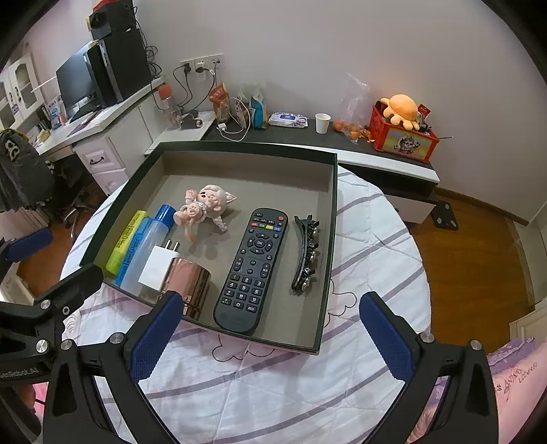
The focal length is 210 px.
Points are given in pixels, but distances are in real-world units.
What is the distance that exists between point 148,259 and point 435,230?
1501mm

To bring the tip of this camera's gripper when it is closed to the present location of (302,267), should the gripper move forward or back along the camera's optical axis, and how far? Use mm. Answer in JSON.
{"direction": "forward", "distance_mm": 88}

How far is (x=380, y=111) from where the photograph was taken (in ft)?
2.614

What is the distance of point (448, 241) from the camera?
3.362 ft

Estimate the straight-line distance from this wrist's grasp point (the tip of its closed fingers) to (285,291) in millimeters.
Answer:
93

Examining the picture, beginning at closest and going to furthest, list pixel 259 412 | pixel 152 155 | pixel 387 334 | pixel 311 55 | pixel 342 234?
pixel 387 334, pixel 259 412, pixel 342 234, pixel 152 155, pixel 311 55

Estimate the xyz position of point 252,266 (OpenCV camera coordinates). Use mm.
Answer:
(-19, 34, 217)

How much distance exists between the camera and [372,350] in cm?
17.5

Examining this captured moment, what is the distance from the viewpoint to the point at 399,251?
0.772 feet

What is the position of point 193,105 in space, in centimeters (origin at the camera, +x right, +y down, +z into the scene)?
(-44.1, -74.1, 99.0)

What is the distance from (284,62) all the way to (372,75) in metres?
0.432

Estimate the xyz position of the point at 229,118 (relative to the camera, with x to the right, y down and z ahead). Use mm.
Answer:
(-218, -628, 1001)

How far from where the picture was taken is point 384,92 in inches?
30.29

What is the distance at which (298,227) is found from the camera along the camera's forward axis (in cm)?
25.6

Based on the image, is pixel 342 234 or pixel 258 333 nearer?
pixel 258 333

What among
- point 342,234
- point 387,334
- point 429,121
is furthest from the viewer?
point 429,121

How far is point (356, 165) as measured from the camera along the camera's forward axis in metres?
0.810

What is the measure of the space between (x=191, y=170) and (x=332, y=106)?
92.9cm

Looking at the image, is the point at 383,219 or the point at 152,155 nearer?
the point at 383,219

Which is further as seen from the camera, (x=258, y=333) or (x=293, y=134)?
(x=293, y=134)

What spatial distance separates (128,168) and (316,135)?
905 mm

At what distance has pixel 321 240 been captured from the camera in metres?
0.237

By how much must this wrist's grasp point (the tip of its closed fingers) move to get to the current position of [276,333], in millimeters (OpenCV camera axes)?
(5, 62, 65)

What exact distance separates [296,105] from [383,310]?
1122 mm

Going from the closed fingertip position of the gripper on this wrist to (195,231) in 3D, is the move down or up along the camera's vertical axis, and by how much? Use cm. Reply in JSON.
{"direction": "up", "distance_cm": 4.0}

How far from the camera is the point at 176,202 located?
29.1 cm

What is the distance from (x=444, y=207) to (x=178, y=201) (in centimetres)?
167.5
